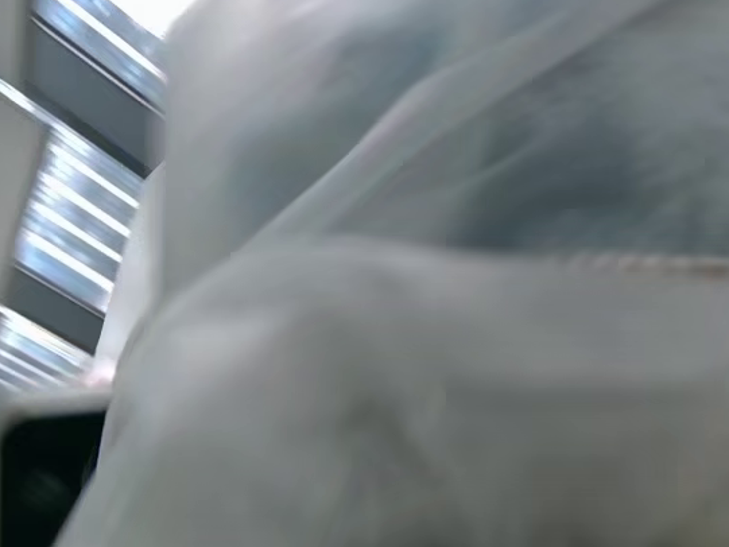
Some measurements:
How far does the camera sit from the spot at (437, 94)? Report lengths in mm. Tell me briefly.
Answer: It's roughly 64 millimeters from the lens.
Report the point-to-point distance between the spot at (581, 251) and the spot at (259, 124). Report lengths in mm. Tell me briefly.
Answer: The distance is about 63 millimeters.
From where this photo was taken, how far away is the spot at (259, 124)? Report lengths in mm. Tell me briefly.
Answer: Approximately 94 millimeters.
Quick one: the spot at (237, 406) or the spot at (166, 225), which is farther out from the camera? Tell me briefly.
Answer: It's the spot at (166, 225).
